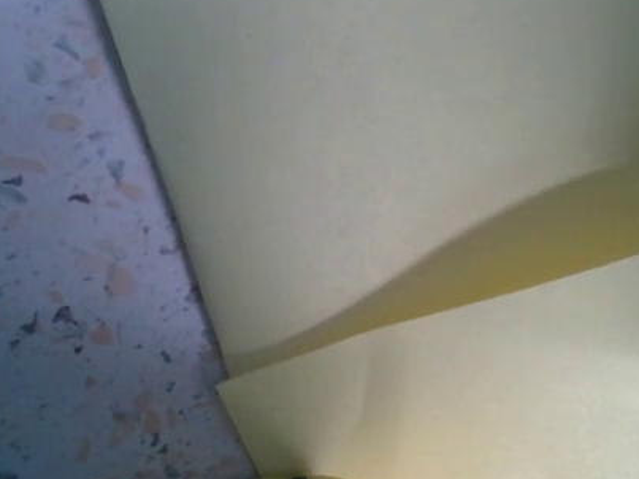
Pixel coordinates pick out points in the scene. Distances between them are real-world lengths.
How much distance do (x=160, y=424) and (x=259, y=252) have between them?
2.6 centimetres

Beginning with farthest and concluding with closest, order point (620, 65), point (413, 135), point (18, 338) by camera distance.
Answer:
point (620, 65), point (413, 135), point (18, 338)

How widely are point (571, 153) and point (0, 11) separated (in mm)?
88

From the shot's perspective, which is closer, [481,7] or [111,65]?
[111,65]

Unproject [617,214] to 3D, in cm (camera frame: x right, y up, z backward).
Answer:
(5.1, 0.4, -10.9)

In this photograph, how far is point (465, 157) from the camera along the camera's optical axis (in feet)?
0.316

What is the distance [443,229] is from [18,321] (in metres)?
0.061

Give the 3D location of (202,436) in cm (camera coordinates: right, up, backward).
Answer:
(-1.6, -2.7, -8.3)

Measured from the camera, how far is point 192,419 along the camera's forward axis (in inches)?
3.24

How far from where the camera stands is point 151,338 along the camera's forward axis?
0.257 feet

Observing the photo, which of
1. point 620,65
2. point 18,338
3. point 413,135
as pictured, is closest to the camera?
point 18,338

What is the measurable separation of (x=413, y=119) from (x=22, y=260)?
0.056 meters

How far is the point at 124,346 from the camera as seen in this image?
0.076 meters

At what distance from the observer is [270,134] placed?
0.265 ft

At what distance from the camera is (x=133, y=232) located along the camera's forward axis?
76 mm

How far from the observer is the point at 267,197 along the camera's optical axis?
8.2cm

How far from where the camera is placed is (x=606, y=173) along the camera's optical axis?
0.110 metres

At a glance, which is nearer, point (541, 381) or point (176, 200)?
point (176, 200)

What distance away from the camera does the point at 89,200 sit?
0.238ft

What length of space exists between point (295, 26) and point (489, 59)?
0.033m

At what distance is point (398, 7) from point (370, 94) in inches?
0.50

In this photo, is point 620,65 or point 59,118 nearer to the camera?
point 59,118

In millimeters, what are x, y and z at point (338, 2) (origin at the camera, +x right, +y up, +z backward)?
(2, 31, -83)
